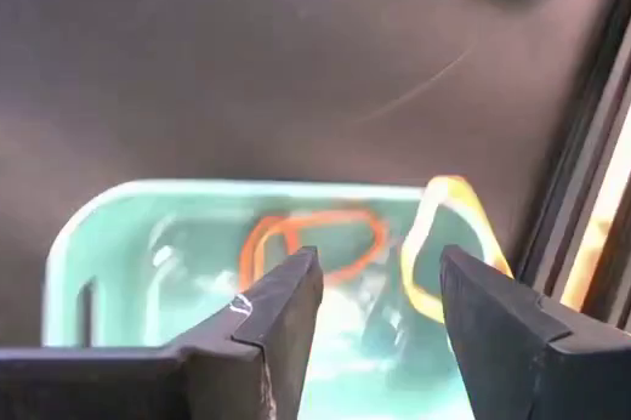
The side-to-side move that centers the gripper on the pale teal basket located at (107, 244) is 4.8 inches to the left.
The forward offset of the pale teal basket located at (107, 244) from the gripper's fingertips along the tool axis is 2.6 inches.
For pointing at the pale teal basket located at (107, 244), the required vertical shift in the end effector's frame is down.
